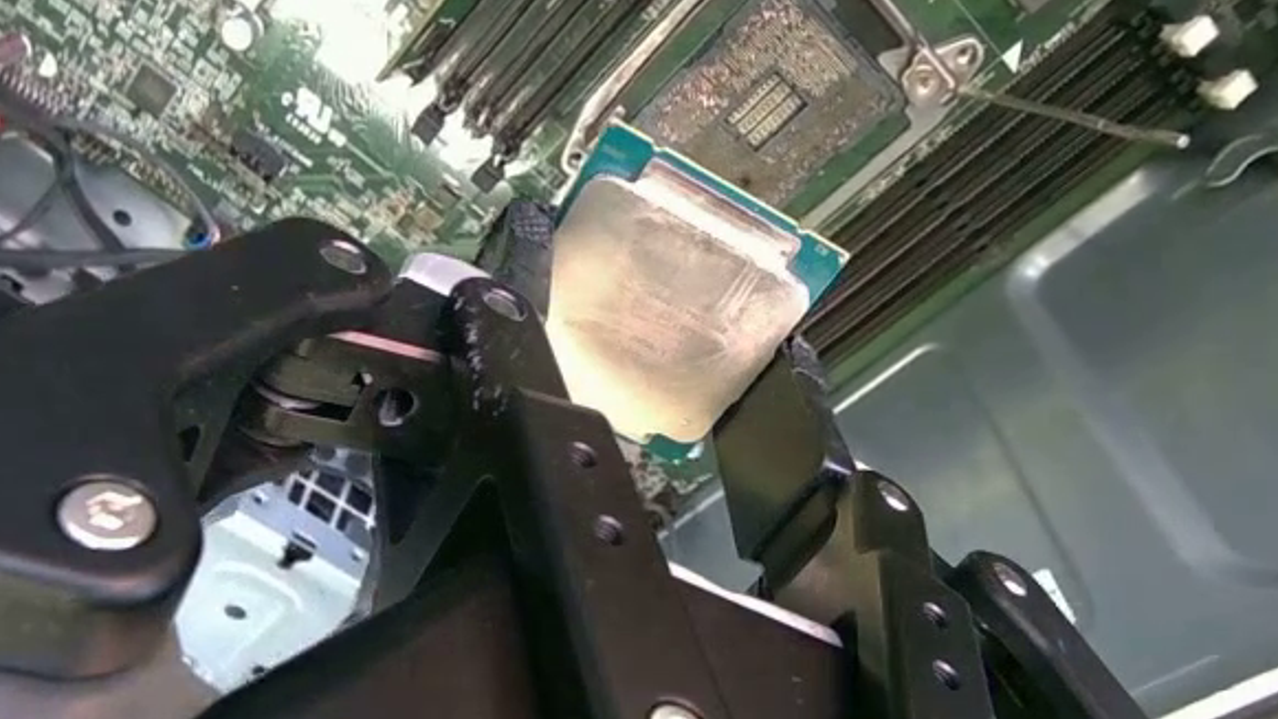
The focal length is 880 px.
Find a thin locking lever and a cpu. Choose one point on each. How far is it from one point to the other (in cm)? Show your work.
Thin locking lever: pixel (1083, 115), depth ≈ 23.8 cm
Cpu: pixel (676, 300), depth ≈ 14.1 cm
Offset in the image plane ≈ 13.5 cm
Depth offset = 23.8 − 14.1 = 9.7 cm
Distance = √(offset in the image plane² + depth offset²) = √(13.5² + 9.7²) = 16.6 cm
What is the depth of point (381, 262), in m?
0.11
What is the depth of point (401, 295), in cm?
11.3
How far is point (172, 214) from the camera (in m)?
0.28
